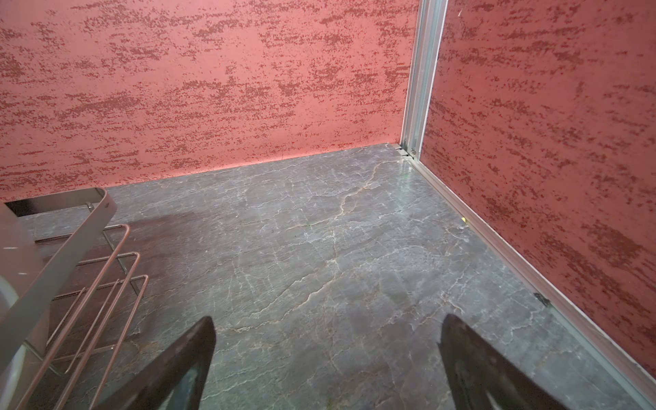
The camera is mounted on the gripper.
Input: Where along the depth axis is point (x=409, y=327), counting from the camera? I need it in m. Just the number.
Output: 0.199
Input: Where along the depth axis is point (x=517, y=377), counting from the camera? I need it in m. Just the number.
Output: 0.063
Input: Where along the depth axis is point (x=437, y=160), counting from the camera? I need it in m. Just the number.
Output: 0.451
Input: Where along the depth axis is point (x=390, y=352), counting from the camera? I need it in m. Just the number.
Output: 0.186
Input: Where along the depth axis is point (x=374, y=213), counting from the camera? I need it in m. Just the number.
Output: 0.314
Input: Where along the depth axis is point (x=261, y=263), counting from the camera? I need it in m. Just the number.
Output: 0.263
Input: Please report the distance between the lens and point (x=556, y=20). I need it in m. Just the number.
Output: 0.229
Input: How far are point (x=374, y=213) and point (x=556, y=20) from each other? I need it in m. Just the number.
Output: 0.261
